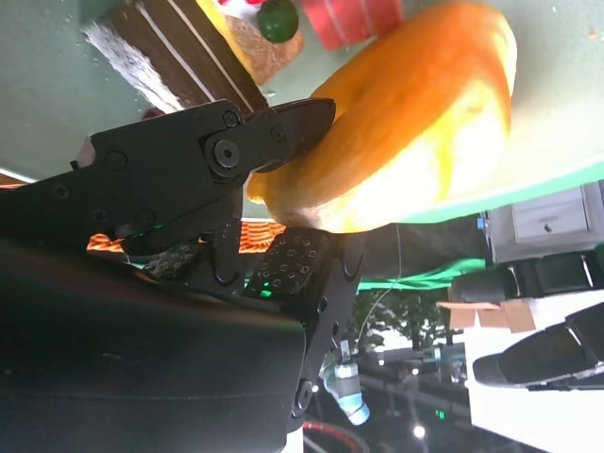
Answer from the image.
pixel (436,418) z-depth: 4.68 m
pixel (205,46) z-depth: 0.13 m
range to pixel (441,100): 0.10 m
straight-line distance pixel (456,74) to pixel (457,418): 5.49 m
